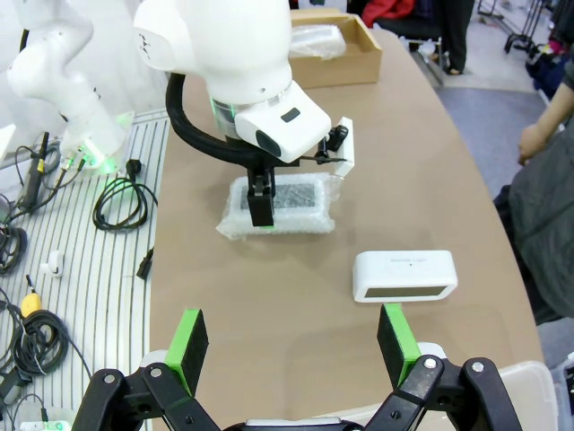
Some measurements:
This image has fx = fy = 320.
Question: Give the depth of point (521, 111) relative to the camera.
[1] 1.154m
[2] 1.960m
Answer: 2

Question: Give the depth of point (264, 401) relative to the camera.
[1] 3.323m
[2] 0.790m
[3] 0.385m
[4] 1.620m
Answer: 3

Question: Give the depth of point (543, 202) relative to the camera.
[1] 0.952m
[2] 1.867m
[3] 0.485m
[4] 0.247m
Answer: 3

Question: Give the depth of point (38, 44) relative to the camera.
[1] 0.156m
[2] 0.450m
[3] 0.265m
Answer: 2

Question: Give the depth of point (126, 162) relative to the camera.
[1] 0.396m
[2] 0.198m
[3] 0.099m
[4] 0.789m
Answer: 4

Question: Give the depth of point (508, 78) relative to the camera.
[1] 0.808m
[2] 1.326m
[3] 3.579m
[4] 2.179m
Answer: 4

